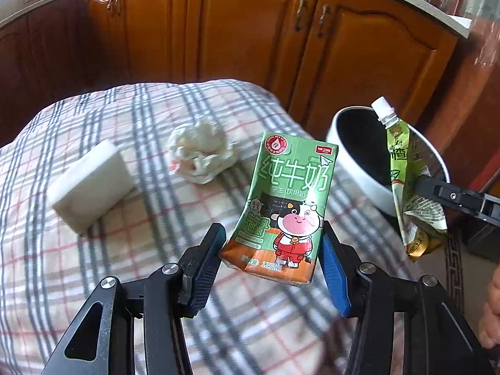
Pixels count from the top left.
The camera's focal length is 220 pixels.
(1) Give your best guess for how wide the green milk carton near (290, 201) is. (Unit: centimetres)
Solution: About 4.1 centimetres across.
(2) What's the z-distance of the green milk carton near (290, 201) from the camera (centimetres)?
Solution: Looks like 11.5 centimetres.
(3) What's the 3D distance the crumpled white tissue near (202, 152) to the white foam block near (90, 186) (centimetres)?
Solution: The distance is about 10.7 centimetres.
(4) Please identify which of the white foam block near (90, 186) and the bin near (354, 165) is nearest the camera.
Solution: The white foam block, by the look of it.
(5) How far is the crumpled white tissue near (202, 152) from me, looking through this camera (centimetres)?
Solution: The crumpled white tissue near (202, 152) sits about 19.6 centimetres away.
